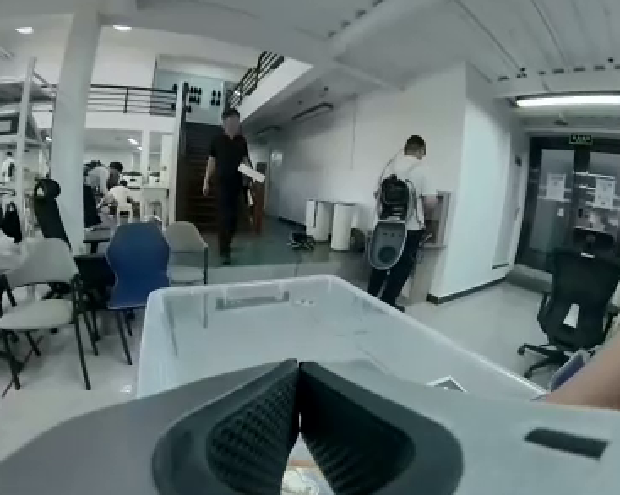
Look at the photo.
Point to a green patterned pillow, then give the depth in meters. The camera can't see the green patterned pillow from here.
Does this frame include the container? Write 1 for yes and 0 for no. 1
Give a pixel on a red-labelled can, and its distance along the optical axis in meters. I can't see the red-labelled can here.
